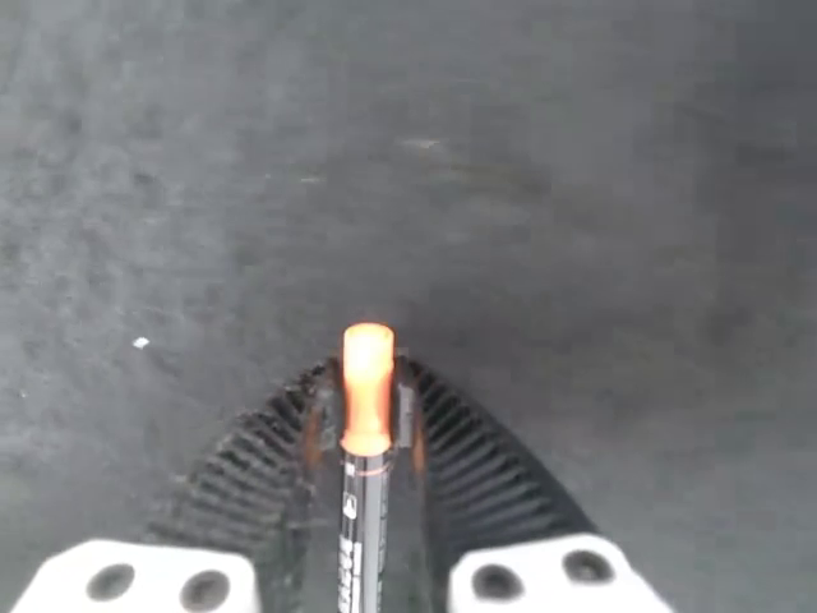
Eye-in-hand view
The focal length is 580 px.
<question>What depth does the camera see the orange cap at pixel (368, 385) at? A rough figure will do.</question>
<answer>Around 0.12 m.</answer>
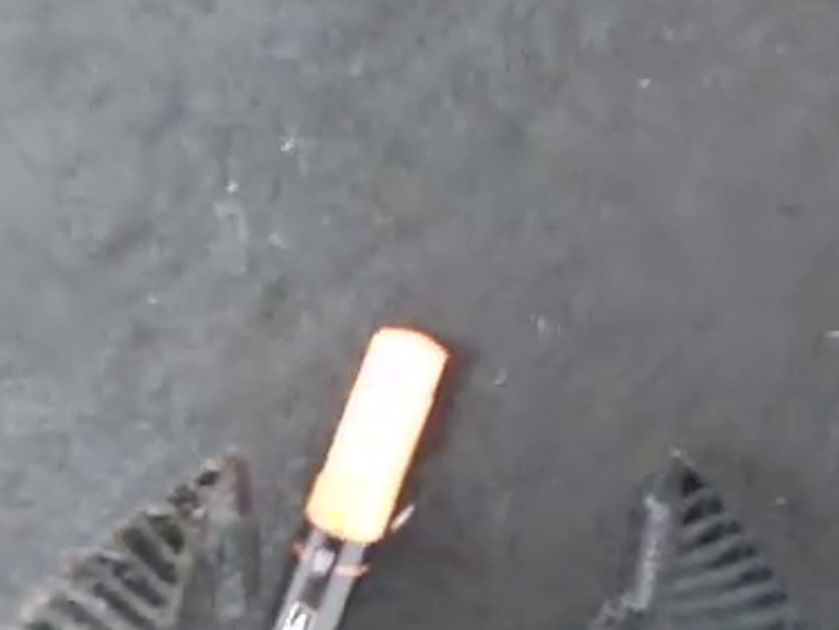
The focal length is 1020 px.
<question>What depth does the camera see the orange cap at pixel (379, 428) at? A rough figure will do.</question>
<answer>Around 0.13 m.</answer>
